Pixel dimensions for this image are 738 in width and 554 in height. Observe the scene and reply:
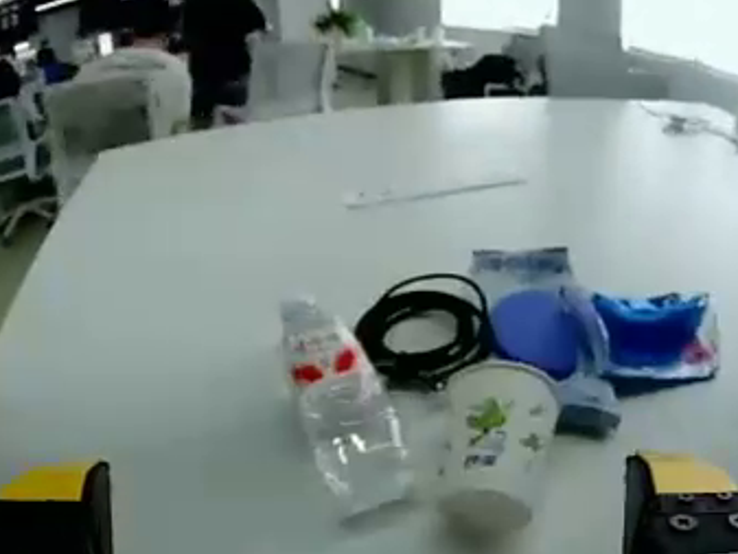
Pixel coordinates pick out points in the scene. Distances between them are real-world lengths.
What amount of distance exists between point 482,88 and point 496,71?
156 mm

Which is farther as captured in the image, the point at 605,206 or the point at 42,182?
the point at 42,182

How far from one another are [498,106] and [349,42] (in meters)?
2.571

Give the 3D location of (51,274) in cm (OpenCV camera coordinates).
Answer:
(-39.7, -0.1, 48.4)

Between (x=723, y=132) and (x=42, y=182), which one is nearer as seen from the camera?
(x=723, y=132)

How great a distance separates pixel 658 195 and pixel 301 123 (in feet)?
2.507

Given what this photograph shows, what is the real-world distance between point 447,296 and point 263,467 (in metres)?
0.211

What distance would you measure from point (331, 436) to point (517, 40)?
10.286ft

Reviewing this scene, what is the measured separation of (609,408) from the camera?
28.4cm

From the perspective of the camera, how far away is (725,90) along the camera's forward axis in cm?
179.8

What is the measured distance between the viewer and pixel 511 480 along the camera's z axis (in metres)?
0.208

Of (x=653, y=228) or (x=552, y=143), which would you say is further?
(x=552, y=143)

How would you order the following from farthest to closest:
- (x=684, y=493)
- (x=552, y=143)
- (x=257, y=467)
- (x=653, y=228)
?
(x=552, y=143)
(x=653, y=228)
(x=257, y=467)
(x=684, y=493)

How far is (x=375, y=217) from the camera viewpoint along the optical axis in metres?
0.582

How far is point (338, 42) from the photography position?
3.245 meters

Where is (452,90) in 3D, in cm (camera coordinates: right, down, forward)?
(53.6, -117.8, 275.6)

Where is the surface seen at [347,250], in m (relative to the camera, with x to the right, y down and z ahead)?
(-0.024, -0.029, 0.511)

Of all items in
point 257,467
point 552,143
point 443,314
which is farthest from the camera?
point 552,143

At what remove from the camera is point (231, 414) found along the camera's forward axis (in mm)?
313

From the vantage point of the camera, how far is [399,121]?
1.006m

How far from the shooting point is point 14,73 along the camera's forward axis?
200.5cm

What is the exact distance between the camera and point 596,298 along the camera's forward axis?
1.088 feet

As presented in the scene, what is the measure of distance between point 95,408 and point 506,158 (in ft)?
2.387
